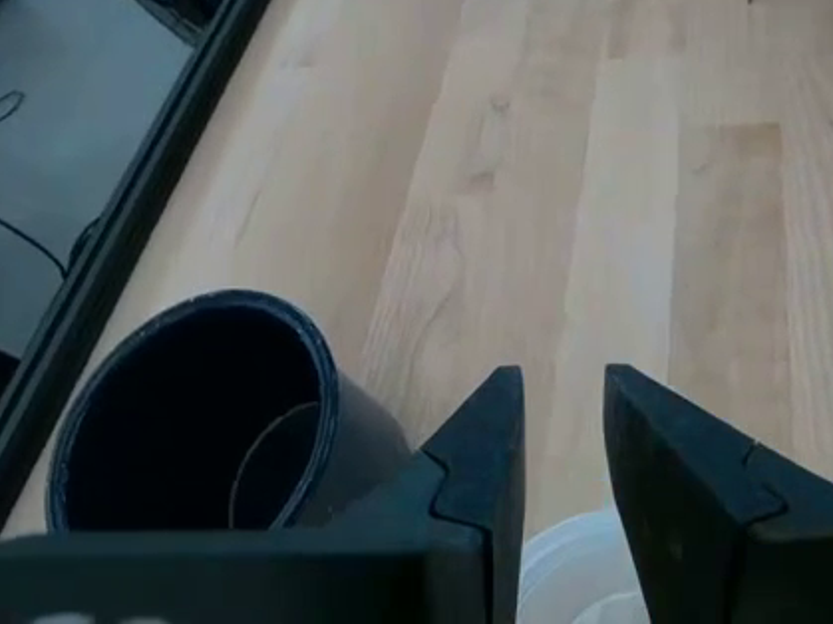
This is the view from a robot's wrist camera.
Find the offset of the black mug from the fingertip point, expressed in the gripper frame.
Options: right 0.126 m, then down 0.102 m, then forward 0.135 m | left 0.126 m, then up 0.102 m, then forward 0.135 m | left 0.126 m, then down 0.102 m, then forward 0.135 m | right 0.126 m, then up 0.102 m, then forward 0.135 m
left 0.126 m, then down 0.102 m, then forward 0.135 m
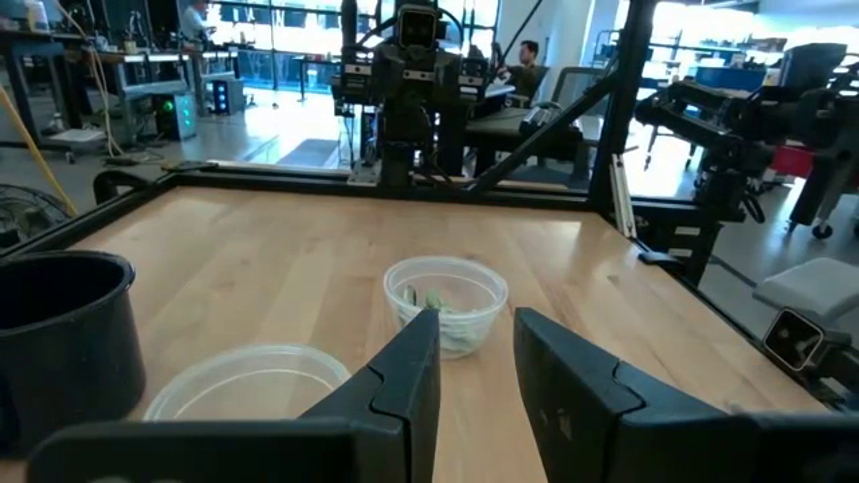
Find the offset of the black mug from the fingertip point, expressed in the gripper frame.
Options: left 0.217 m, then down 0.099 m, then forward 0.109 m | right 0.217 m, then down 0.099 m, then forward 0.109 m | left 0.217 m, then up 0.099 m, then forward 0.109 m | right 0.217 m, then up 0.099 m, then forward 0.109 m
left 0.217 m, then down 0.099 m, then forward 0.109 m
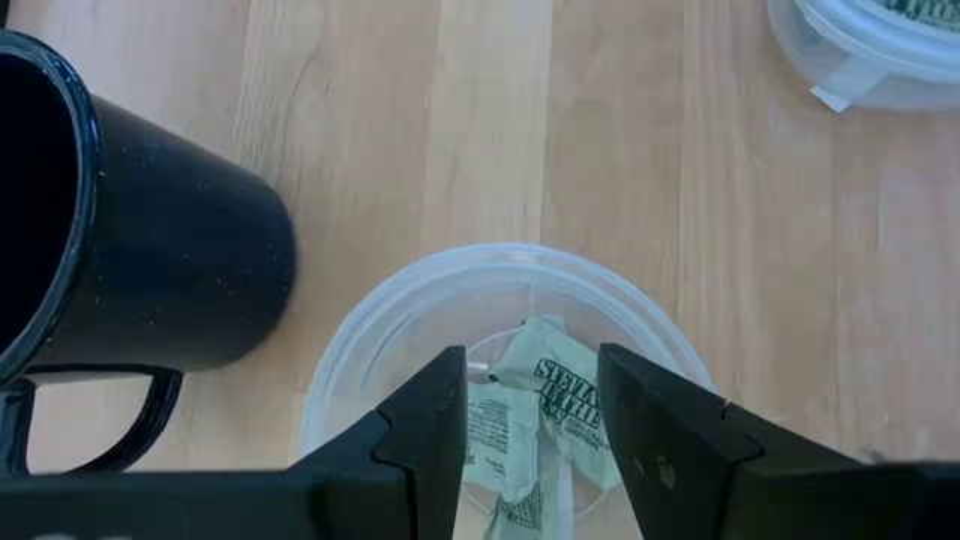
Find the offset of the light green Stevia packet at column 548, row 365 from the fingertip point, expressed in the gripper frame.
Options: right 0.011 m, then up 0.027 m, then forward 0.044 m | right 0.011 m, then down 0.027 m, then forward 0.044 m
right 0.011 m, then down 0.027 m, then forward 0.044 m
